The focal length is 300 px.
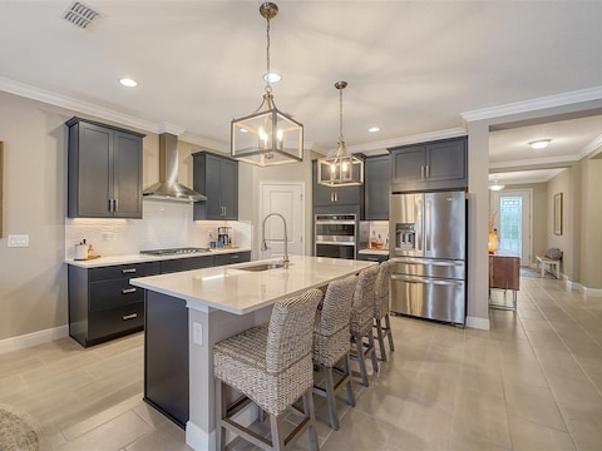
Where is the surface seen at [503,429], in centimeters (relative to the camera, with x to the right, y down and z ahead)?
(129, 132, 214)

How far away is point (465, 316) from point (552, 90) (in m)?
2.73

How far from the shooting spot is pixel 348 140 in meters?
5.29

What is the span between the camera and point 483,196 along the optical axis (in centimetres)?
410

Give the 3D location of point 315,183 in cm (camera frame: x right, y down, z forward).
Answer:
(22, -77, 568)

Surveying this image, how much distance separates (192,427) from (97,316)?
6.45 ft

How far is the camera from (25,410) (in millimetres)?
1905

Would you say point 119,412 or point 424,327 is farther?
point 424,327

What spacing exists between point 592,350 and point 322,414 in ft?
10.5

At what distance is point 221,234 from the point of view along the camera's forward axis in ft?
17.0

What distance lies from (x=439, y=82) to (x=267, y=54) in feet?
6.05

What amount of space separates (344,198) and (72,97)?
4.07 meters

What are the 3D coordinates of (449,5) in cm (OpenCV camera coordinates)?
(95, -144, 212)

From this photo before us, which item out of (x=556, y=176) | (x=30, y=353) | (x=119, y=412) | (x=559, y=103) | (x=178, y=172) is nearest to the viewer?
(x=119, y=412)

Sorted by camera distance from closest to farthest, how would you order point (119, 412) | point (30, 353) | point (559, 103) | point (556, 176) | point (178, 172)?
point (119, 412) → point (30, 353) → point (559, 103) → point (178, 172) → point (556, 176)

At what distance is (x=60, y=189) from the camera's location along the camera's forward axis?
10.3 feet

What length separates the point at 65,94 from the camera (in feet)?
9.97

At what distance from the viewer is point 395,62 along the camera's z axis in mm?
2771

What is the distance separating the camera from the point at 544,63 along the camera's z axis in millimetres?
2933

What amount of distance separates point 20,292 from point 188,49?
9.68 ft

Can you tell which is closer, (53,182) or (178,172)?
(53,182)

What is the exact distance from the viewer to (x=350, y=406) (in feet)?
7.41

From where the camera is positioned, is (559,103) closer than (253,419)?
No
